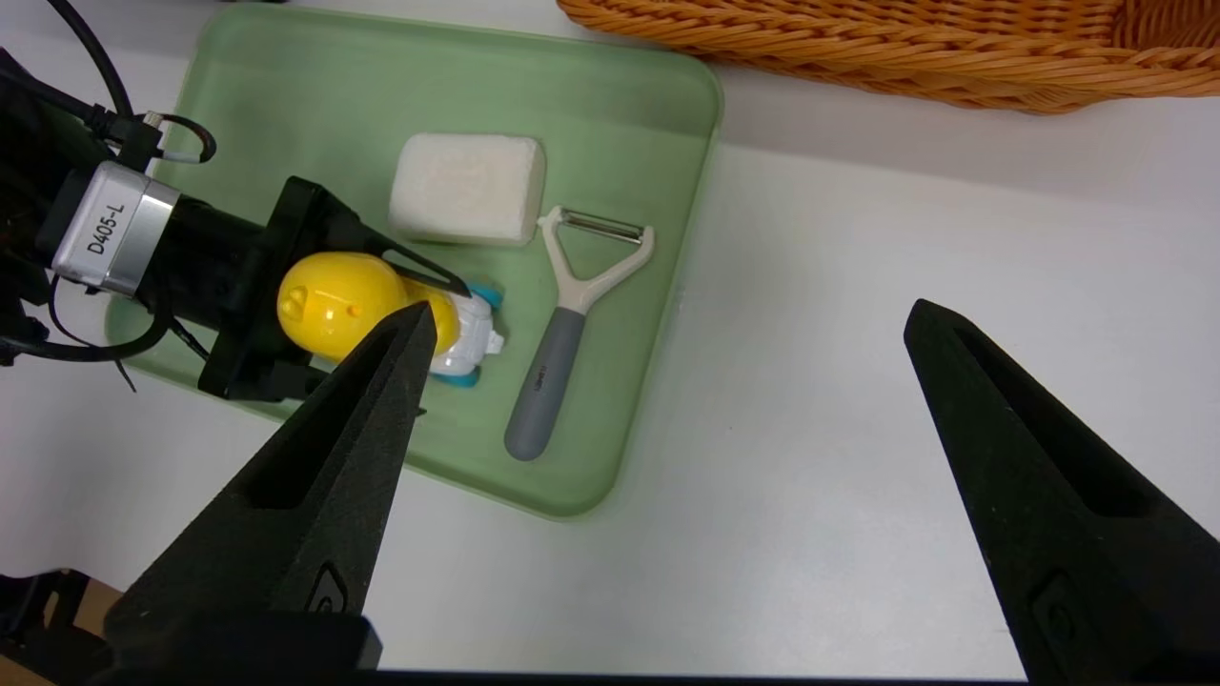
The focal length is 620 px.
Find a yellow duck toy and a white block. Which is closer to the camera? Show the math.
Yellow duck toy: pixel (334, 304), depth ≈ 26.0 cm
White block: pixel (467, 189), depth ≈ 34.8 cm
Depths: 26.0 < 34.8
Closer: yellow duck toy
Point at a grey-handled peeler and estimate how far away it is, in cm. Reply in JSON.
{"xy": [562, 344], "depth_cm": 33.3}
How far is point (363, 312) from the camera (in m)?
0.27
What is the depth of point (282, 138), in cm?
42.0
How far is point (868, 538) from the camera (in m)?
0.30
